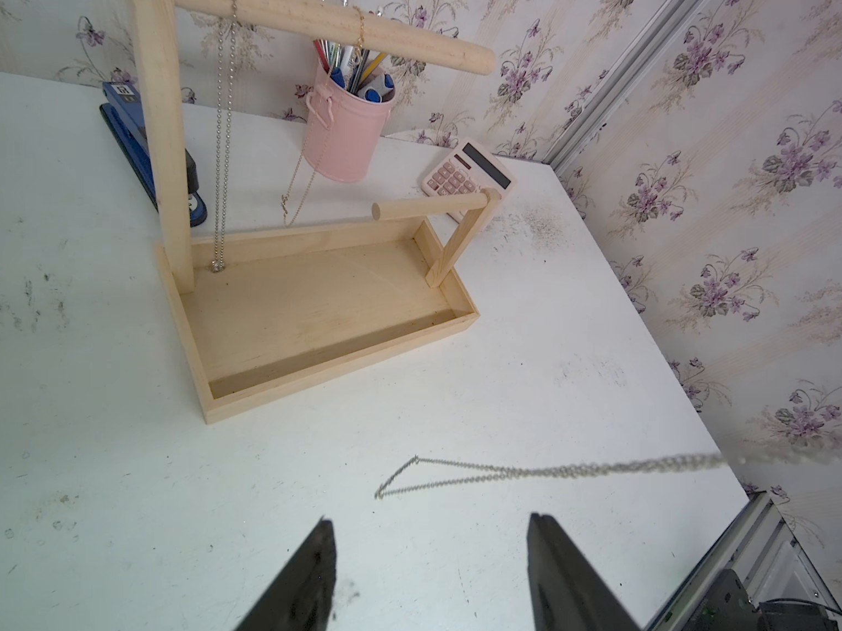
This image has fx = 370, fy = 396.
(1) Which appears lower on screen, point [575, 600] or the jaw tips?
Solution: point [575, 600]
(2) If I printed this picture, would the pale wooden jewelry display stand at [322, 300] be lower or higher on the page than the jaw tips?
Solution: higher
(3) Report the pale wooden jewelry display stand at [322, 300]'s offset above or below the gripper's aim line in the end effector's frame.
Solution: 7.3 cm down
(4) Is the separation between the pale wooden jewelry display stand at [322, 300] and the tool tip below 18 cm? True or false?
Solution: false
